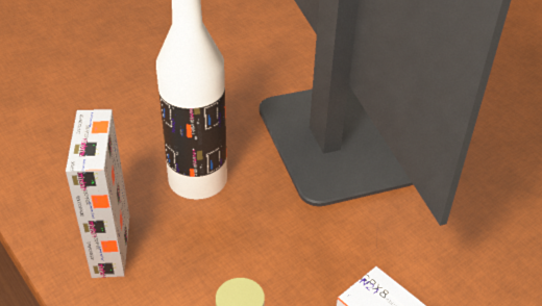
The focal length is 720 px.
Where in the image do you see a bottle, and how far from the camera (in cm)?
(192, 94), 79.6 cm

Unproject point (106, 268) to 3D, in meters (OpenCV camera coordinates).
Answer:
(-0.183, 0.129, 0.810)

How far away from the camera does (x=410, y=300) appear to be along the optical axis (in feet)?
2.347

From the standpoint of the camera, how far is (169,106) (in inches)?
32.21

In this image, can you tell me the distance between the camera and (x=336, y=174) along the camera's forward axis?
936 mm

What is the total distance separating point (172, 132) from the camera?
2.771 ft

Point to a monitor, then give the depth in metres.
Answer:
(392, 37), 0.749 metres

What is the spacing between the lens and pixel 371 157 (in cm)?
96.1

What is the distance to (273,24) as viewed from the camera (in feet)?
3.954

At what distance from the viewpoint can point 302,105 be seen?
1.036m

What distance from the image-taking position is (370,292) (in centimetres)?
72.1

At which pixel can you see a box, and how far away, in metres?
[99,192], 0.727 metres
